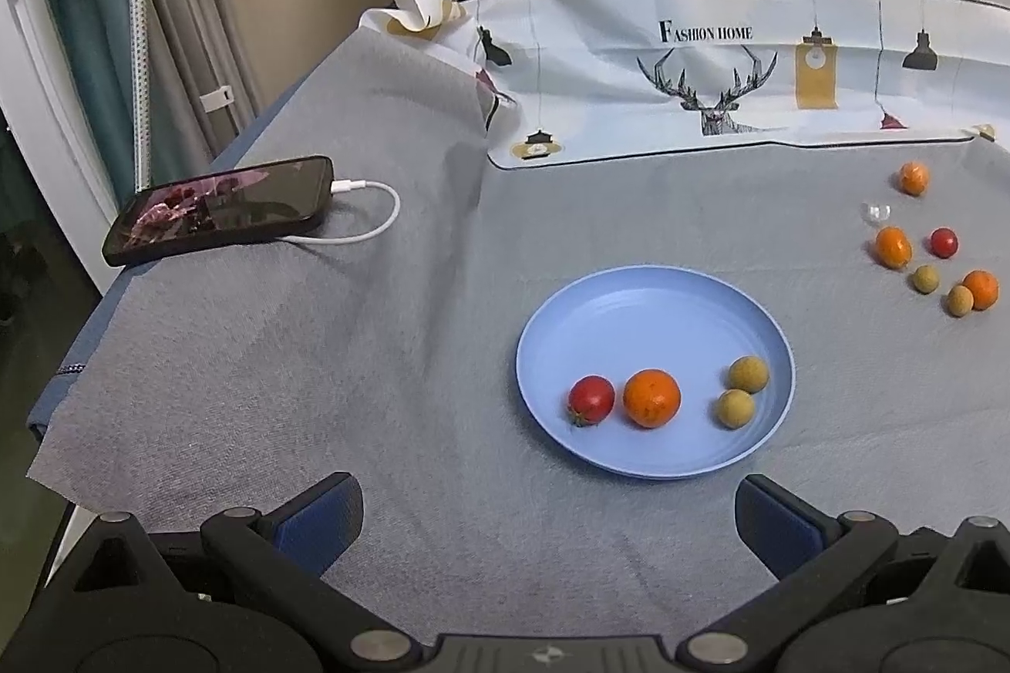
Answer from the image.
> Starting at the middle of the photo, does the path to the loose fruits head away from or towards the right border?
towards
> If the phone is tapped gently on its right side as the camera sees it, so it shifts a bit, are the loose fruits and the phone closer together or further apart afterwards?
further apart
> Working right-to-left across the frame, which of the phone and the red tomato seen at <590, 400> gets handled last, the phone or the red tomato seen at <590, 400>?
the phone
> If you scatter-plot the objects' pixel coordinates on matplotlib's default y-up axes without inverting them, which of the red tomato seen at <590, 400> or the loose fruits is plotted lower?
the loose fruits
> Using a depth slice that isolates whichever of the phone and the loose fruits is nearer, would the slice contain the loose fruits?
no
